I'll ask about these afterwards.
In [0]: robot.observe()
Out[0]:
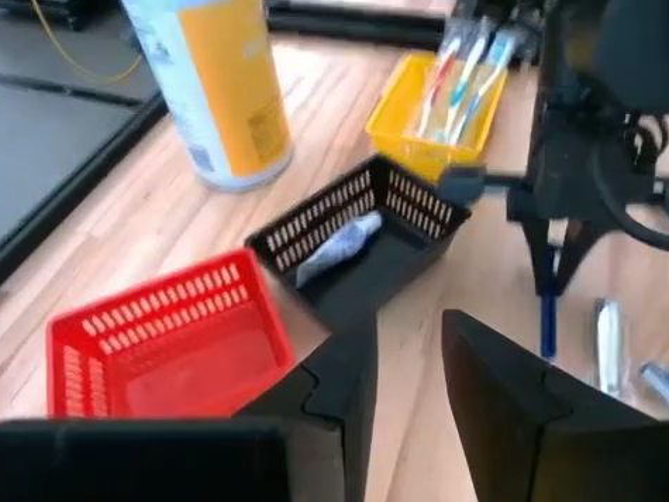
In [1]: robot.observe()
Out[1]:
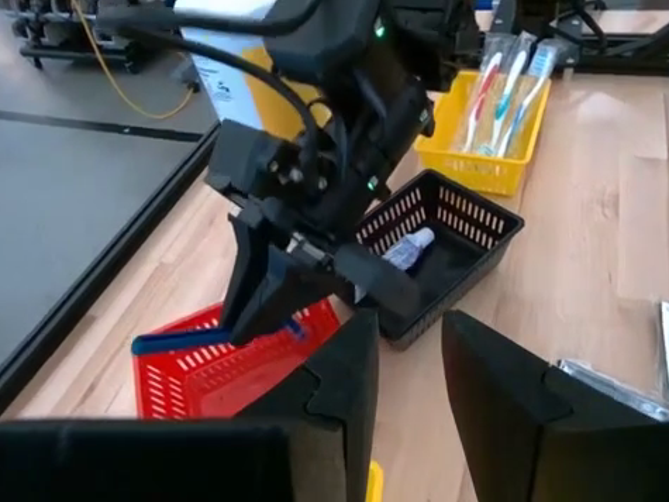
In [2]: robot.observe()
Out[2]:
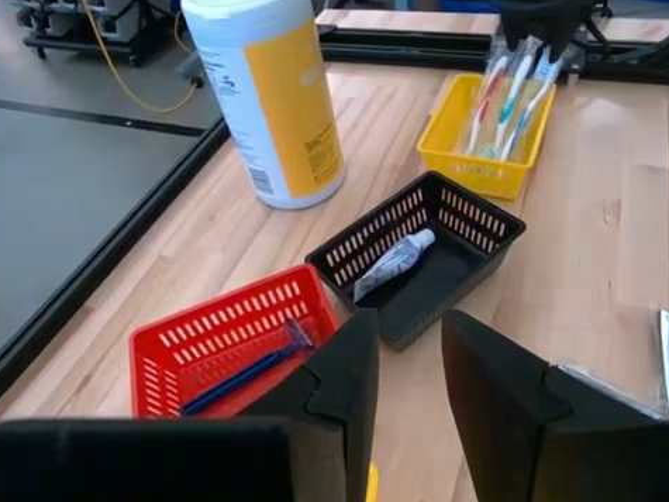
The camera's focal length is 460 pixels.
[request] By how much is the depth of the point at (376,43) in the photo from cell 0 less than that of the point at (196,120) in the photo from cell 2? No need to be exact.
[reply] 1.76 metres.
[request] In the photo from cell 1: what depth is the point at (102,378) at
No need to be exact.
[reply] 0.42 metres.
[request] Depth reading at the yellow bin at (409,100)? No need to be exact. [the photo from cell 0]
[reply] 0.51 metres.
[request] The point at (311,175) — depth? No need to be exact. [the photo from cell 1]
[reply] 0.25 metres.
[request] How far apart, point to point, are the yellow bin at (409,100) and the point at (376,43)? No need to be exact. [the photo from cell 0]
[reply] 0.19 metres.
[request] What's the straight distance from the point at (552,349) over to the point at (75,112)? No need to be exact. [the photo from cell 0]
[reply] 2.46 metres.
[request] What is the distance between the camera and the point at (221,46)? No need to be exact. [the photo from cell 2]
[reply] 0.38 metres.
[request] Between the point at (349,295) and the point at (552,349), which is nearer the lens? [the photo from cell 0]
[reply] The point at (552,349).
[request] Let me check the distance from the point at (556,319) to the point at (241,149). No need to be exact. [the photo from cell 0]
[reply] 0.32 metres.
